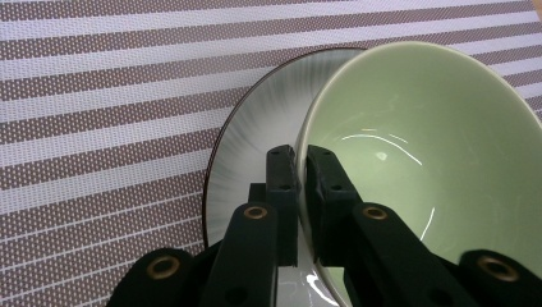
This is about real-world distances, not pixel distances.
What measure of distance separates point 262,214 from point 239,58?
0.431 ft

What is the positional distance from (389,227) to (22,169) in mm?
168

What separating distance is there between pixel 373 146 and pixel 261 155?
0.066 meters

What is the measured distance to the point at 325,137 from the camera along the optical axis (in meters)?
0.146

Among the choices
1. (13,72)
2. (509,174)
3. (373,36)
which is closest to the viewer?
(509,174)

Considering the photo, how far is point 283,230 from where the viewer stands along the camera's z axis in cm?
7.6

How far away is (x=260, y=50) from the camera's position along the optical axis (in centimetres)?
18.1

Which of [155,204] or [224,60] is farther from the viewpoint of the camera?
[224,60]

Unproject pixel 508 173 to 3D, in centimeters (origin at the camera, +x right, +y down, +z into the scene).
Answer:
(10.2, 0.8, 11.9)

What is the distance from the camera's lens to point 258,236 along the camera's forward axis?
0.205ft

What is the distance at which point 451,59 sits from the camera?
0.337ft

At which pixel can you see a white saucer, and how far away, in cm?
(249,147), 14.9 cm

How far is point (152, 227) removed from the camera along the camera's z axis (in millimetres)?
144

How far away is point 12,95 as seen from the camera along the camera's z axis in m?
0.143

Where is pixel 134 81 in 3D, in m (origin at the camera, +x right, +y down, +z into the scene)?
(-0.078, -0.042, 0.158)

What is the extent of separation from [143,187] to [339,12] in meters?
0.178

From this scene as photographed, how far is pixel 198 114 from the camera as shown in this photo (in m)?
0.162

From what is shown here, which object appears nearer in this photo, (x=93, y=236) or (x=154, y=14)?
(x=93, y=236)
